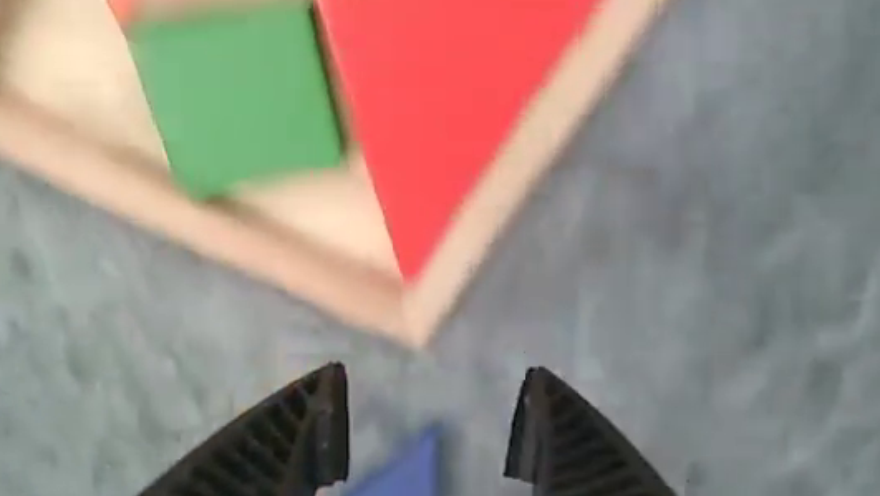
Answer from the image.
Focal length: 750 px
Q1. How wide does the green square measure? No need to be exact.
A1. The green square: about 37 mm.

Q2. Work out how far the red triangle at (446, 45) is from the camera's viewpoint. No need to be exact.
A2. Around 147 mm.

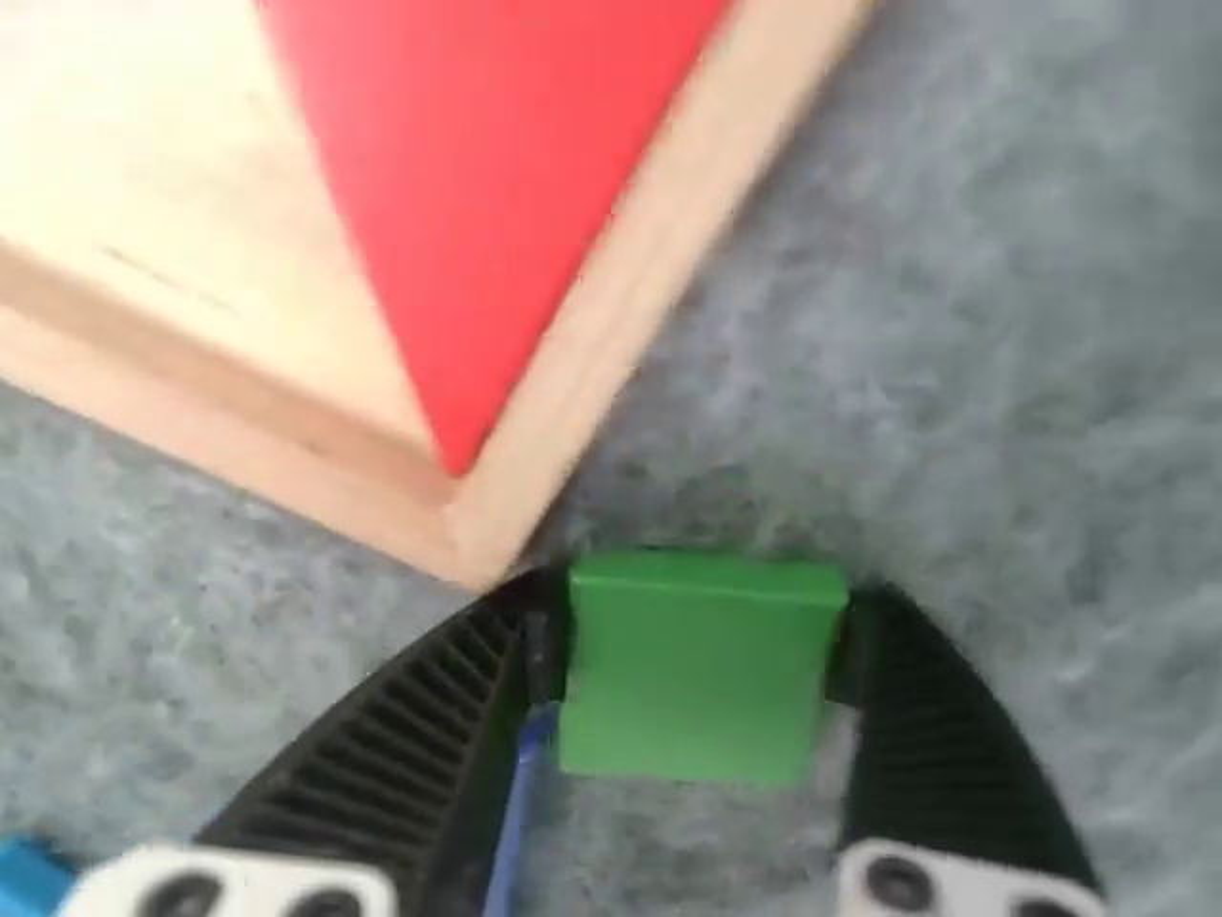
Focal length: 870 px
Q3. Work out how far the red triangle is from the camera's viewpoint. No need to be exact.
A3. Around 82 mm.

